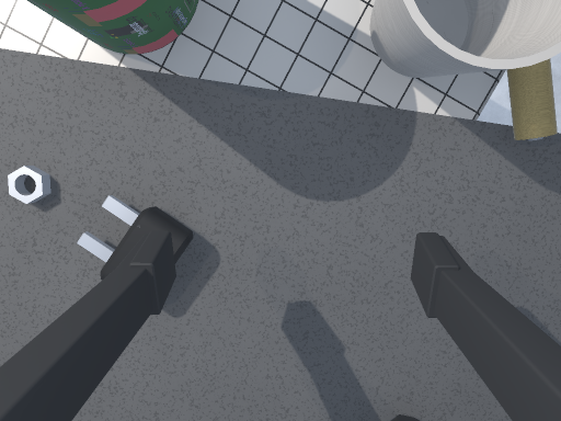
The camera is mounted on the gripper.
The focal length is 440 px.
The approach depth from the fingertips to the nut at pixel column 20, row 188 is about 62 millimetres.
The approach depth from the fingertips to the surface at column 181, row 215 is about 65 millimetres.
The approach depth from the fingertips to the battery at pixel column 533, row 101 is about 73 millimetres.
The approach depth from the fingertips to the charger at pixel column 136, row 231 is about 42 millimetres.
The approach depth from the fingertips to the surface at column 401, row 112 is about 86 millimetres.
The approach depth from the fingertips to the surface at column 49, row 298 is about 49 millimetres.
